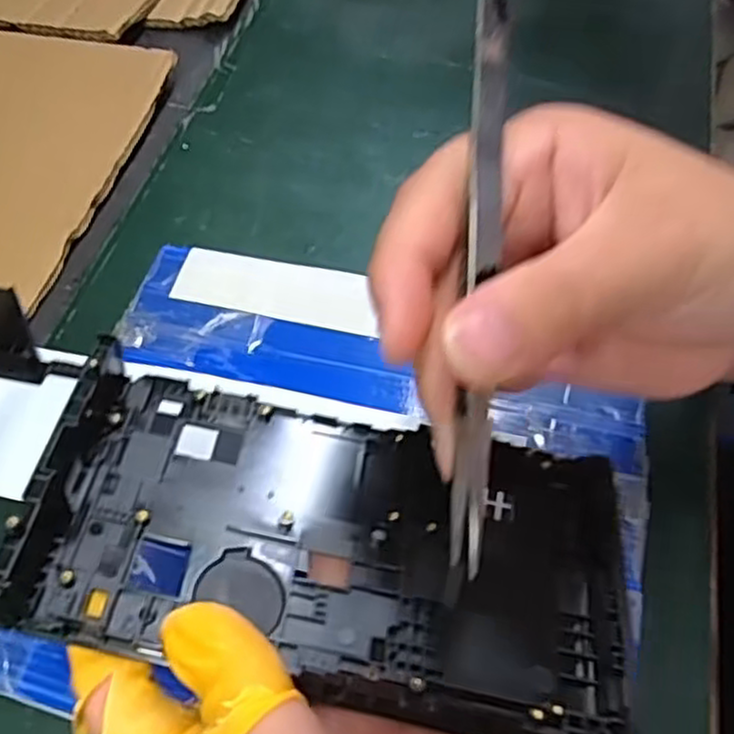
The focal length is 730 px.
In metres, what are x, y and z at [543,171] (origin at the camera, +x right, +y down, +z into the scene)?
(0.039, -0.045, 0.171)

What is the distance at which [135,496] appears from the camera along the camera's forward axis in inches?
7.36

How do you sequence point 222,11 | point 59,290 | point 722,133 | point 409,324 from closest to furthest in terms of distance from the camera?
point 409,324 → point 59,290 → point 222,11 → point 722,133

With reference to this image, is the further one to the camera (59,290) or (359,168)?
(359,168)

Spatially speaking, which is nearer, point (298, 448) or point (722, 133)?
point (298, 448)

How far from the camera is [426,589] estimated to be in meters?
0.18

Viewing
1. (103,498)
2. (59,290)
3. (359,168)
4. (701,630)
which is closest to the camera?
(103,498)

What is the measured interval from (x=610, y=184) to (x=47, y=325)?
0.24 m

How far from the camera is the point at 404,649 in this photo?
0.569 feet

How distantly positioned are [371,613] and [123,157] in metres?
0.27

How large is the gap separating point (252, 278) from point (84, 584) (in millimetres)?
170

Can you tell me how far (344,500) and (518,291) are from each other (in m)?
0.08

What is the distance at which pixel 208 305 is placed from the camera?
0.30m

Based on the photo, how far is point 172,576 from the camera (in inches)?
6.92

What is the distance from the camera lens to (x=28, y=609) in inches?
6.49

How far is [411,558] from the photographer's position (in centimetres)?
18.8

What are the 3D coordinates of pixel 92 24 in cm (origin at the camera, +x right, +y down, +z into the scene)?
(-16.3, -20.2, 40.4)

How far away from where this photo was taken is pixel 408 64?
0.41 metres

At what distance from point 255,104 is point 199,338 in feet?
0.54

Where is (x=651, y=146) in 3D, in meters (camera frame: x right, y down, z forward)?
(0.064, -0.051, 0.176)

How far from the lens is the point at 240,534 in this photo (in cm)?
18.6

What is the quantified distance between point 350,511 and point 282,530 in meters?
0.02

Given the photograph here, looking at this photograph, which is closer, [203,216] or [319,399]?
[319,399]
